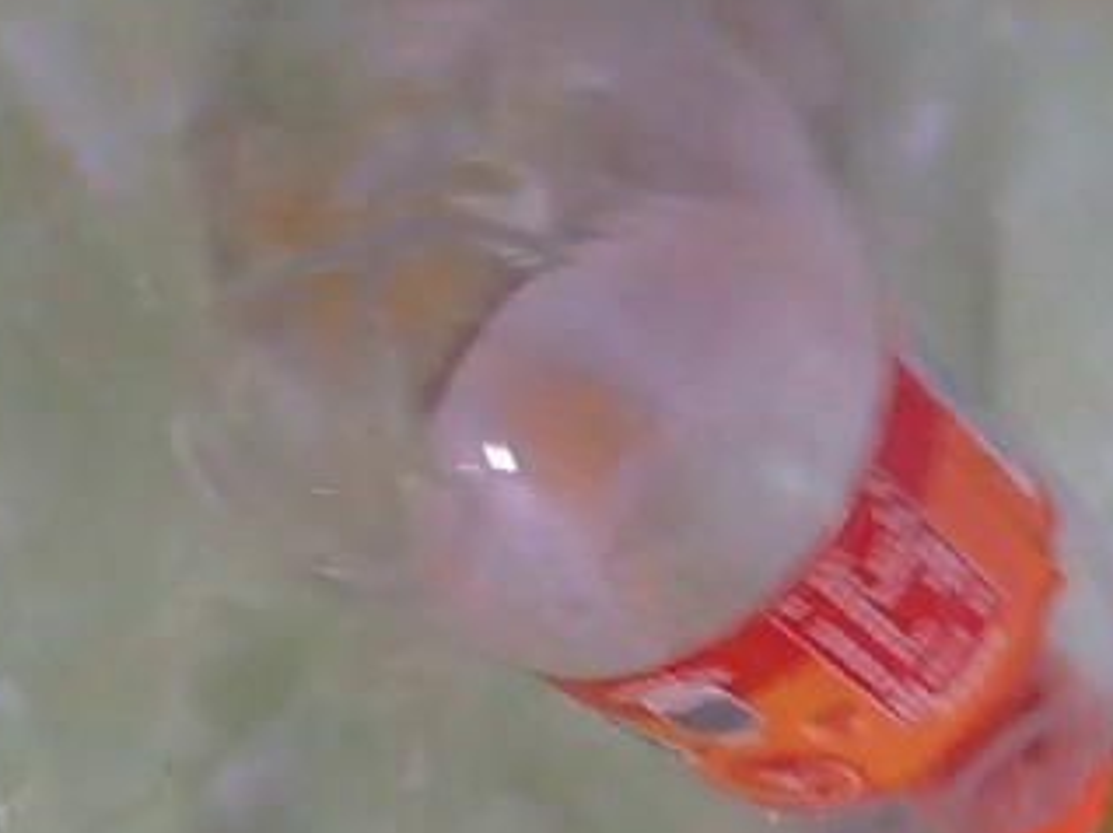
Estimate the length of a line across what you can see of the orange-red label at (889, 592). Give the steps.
Actual size ~ 4.6 cm
Endpoints: (701, 769), (1020, 470)
Apparent size = sqrt((1020 - 701)**2 + (769 - 470)**2) = 437 px
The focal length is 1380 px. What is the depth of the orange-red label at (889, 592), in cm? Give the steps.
Depth = focal length * actual size / apparent size = 1380 * 4.6 / 437 = 14.5 cm
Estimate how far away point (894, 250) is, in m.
0.20
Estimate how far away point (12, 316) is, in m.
0.14
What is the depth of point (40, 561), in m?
0.15
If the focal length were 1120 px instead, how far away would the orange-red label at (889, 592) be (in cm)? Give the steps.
Depth = focal length * actual size / apparent size = 1120 * 4.6 / 437 = 11.8 cm
